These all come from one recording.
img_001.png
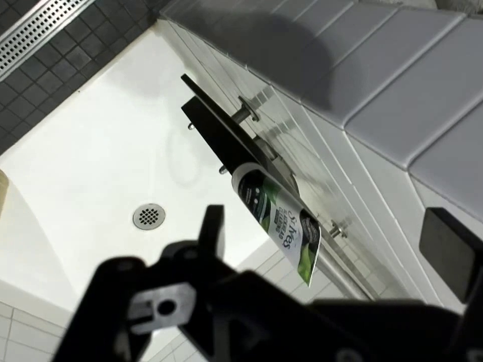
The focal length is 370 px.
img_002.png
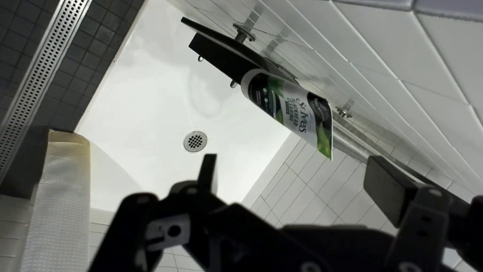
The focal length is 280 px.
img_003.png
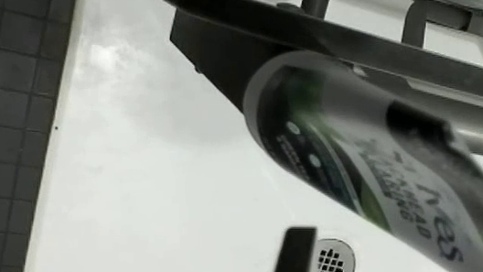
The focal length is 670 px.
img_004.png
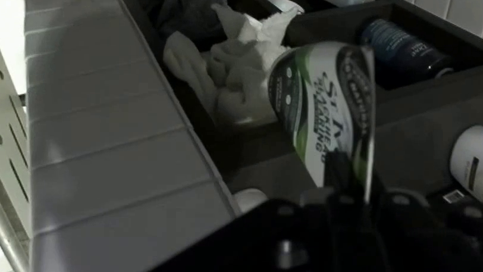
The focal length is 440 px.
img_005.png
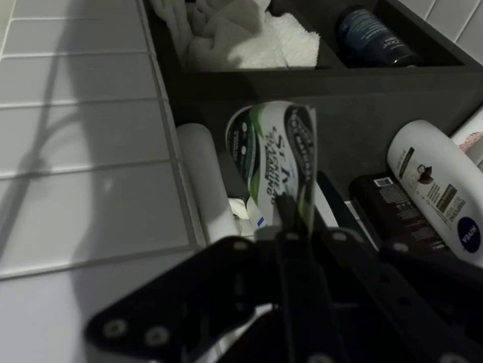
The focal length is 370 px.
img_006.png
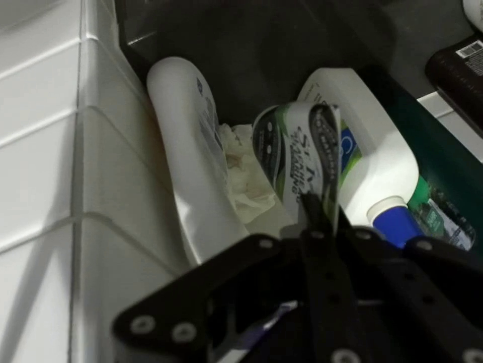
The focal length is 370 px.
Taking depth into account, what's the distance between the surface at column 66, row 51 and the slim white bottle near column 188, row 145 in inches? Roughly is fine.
The distance is about 4 inches.
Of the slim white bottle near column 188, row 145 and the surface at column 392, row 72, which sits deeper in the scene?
The surface at column 392, row 72, by depth.
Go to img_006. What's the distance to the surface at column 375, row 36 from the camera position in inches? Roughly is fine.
Depth: 14 inches.
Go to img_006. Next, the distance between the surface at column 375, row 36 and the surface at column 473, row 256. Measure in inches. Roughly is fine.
Roughly 12 inches.
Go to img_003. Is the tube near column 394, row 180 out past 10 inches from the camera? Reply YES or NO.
NO
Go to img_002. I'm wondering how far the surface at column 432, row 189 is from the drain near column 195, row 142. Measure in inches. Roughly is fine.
roughly 50 inches
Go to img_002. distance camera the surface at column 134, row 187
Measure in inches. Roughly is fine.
I'd estimate 52 inches.
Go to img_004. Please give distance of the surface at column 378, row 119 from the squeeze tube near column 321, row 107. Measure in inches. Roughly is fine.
The distance is about 13 inches.
